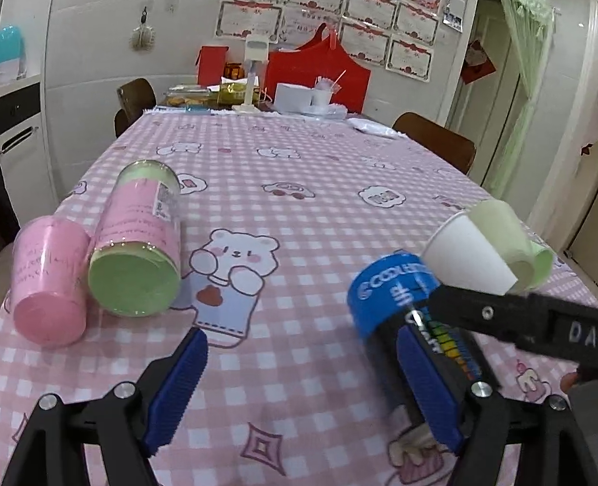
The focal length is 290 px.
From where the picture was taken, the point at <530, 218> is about 172.3 cm away.
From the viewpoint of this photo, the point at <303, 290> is 23.7 cm away.
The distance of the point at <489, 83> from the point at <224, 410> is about 260.2 cm.
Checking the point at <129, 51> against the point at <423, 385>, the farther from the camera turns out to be the point at <129, 51>.
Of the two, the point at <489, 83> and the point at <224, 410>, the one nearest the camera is the point at <224, 410>.
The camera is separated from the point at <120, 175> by 22.2 cm.
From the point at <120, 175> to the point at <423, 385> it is 26.5 cm.
